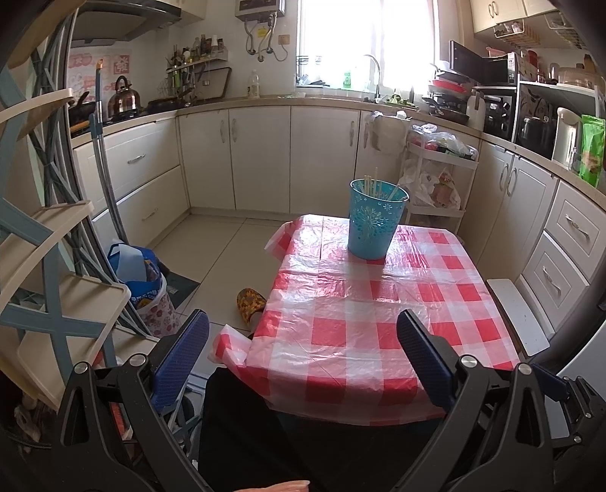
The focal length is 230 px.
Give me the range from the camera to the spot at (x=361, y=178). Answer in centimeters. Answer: 125.7 cm from the camera.
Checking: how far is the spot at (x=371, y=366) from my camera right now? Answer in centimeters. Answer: Looks like 30.4 cm.
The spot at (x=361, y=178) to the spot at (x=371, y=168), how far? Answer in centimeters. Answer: It's about 8.2 cm.
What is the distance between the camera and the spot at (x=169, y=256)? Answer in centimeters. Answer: 119.0 cm.
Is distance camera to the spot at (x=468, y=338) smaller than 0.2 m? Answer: No.
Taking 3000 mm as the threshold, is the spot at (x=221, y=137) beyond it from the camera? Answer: No.
